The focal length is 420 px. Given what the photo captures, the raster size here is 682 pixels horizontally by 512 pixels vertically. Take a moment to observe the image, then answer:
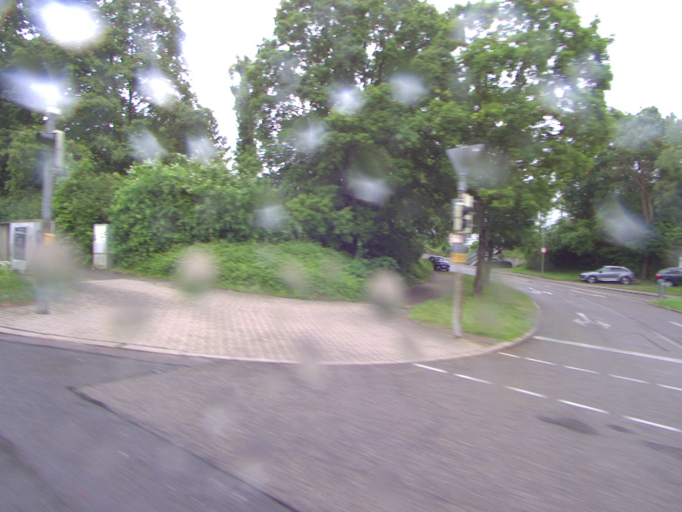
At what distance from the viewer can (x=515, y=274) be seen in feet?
161

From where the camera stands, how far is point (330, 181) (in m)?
17.9

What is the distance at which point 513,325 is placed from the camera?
1149 centimetres

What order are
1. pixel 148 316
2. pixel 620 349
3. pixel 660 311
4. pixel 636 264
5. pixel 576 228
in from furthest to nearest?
pixel 576 228
pixel 636 264
pixel 660 311
pixel 620 349
pixel 148 316

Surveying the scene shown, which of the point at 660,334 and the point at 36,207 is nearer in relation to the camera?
the point at 660,334

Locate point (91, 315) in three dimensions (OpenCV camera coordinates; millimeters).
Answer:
(-4342, 996, 7249)

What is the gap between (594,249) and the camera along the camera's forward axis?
4798 centimetres

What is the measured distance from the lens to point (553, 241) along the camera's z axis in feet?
153

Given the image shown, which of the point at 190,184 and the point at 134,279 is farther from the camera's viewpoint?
the point at 190,184

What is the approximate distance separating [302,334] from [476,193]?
523 inches

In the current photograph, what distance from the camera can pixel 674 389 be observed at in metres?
6.84

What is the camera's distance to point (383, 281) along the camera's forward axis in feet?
57.5

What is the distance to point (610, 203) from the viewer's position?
4383 centimetres

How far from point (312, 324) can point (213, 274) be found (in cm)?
479

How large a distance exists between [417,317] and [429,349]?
331cm

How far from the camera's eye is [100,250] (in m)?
14.4

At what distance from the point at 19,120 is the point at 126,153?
10.4 metres

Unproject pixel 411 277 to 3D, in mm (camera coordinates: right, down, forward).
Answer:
(4500, 1287, 26740)

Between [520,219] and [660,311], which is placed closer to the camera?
[520,219]

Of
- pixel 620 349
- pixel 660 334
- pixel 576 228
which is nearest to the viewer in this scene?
pixel 620 349

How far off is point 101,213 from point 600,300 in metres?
26.9

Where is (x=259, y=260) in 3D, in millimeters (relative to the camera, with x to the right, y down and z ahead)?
(-2573, 121, 13183)

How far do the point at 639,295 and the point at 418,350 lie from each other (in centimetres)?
3209
